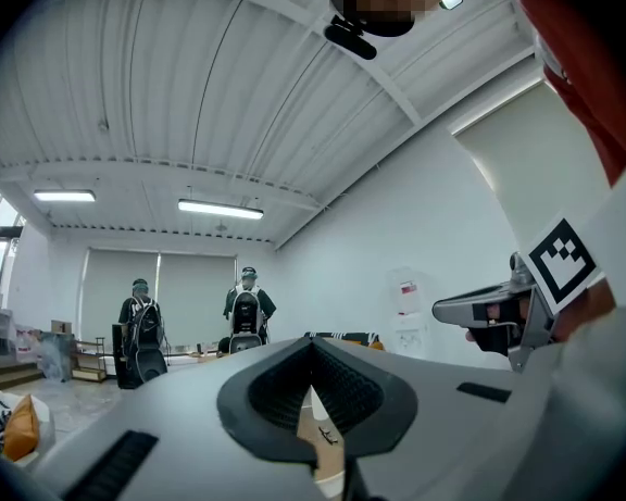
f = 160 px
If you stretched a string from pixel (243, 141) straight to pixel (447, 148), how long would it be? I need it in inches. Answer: Close to 86.8 inches.
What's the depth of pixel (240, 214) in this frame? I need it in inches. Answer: Somewhere near 87.9 inches.
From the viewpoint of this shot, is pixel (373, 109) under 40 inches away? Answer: no
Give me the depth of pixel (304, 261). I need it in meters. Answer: I'd estimate 3.214 meters.
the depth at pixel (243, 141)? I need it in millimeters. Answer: Maybe 1575 millimeters.
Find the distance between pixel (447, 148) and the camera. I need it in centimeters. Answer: About 133.4 centimeters from the camera.
